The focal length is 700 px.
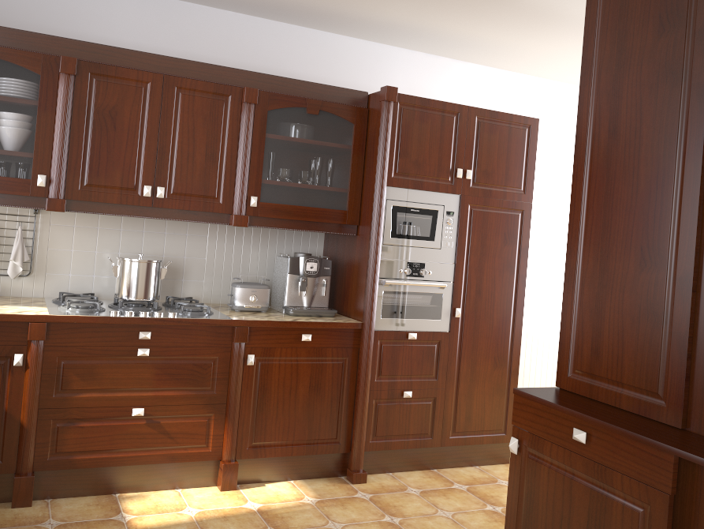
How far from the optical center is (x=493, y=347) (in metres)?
4.04

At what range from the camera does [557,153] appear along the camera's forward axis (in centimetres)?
489

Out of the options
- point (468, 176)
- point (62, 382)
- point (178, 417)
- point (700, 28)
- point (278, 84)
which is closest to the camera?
point (700, 28)

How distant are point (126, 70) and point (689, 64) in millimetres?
2340

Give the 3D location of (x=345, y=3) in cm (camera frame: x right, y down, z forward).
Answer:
(-3, -134, 352)

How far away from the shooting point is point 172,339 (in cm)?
323

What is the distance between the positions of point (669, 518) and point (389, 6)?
8.73 ft

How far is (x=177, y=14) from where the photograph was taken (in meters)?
3.68

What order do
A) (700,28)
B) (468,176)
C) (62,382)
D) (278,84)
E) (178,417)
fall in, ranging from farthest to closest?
1. (468,176)
2. (278,84)
3. (178,417)
4. (62,382)
5. (700,28)

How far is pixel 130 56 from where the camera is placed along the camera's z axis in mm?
3170

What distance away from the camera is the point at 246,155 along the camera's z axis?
3.41 metres

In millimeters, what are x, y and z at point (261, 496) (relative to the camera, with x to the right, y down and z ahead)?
(-427, 1085, 3339)

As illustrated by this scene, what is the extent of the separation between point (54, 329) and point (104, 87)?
1105 millimetres

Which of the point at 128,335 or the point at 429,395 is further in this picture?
the point at 429,395

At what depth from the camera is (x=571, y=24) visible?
141 inches

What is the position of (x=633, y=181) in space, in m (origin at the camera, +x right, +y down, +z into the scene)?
(0.87, -0.26, 2.18)

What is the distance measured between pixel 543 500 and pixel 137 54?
253 cm

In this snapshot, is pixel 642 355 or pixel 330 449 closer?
pixel 642 355

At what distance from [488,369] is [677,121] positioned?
224cm

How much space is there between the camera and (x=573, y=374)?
2.38 meters

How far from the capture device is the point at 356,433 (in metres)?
3.63

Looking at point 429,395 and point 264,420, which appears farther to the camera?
point 429,395

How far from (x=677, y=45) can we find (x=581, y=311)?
0.88 meters
